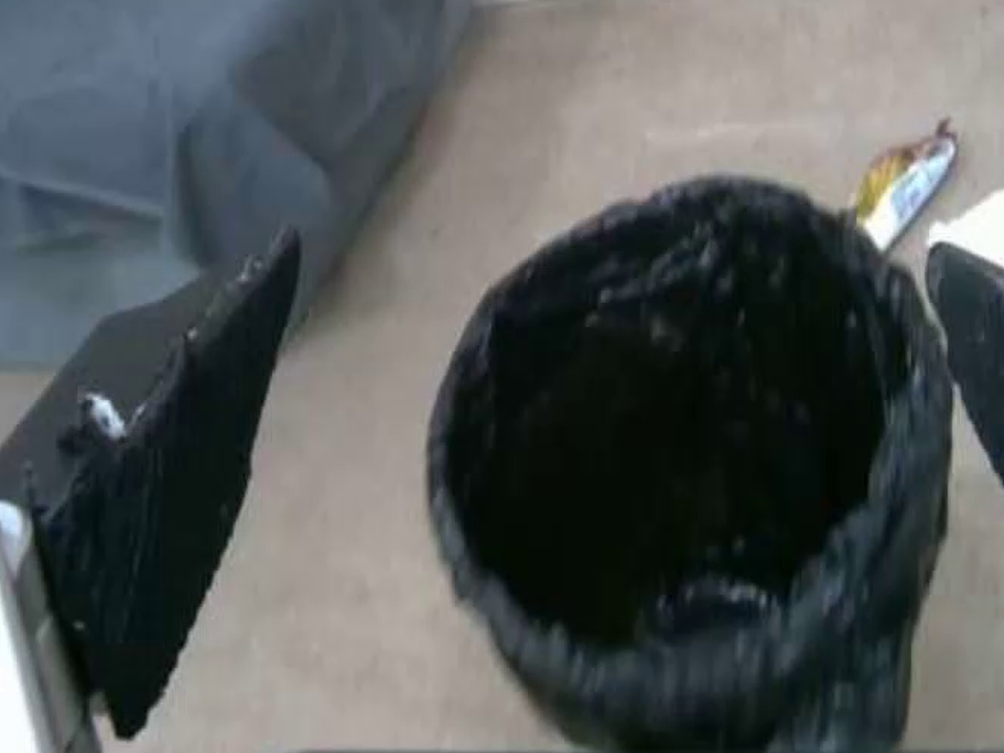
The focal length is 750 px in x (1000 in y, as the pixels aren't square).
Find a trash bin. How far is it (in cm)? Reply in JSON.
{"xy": [688, 451], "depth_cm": 52.9}
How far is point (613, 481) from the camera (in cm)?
52.2
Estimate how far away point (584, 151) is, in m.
1.038
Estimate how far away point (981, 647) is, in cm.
50.4
